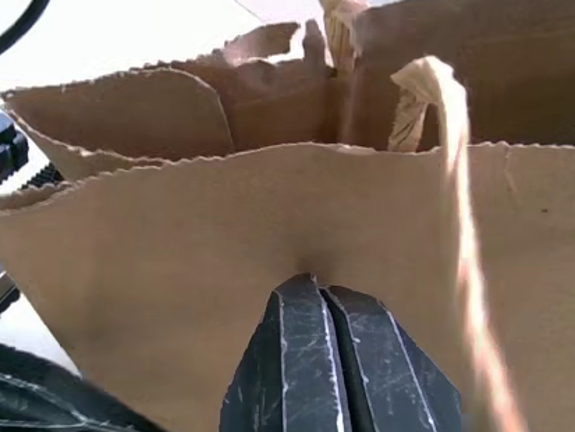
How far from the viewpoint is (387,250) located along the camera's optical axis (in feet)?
0.32

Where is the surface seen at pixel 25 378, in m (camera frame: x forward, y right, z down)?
(0.112, -0.055, 0.034)

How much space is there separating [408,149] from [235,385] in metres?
0.06

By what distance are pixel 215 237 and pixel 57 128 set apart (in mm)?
37

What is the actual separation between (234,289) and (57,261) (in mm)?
35

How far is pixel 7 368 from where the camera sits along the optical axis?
0.11 meters

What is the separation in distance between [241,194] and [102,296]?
0.123ft

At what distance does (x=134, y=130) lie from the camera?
106 millimetres

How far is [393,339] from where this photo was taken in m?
0.07

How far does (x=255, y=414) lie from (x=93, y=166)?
2.38 inches

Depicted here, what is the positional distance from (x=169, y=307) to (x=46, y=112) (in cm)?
4.4

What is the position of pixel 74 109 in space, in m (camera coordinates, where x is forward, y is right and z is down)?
(0.103, -0.040, -0.020)

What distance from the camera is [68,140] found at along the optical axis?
0.10 m

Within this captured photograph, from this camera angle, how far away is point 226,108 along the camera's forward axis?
113 mm

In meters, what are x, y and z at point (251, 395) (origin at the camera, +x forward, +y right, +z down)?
(0.065, -0.004, 0.021)

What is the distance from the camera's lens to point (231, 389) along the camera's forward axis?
0.07 meters

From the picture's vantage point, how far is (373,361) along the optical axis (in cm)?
6.7

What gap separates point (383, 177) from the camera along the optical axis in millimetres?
93
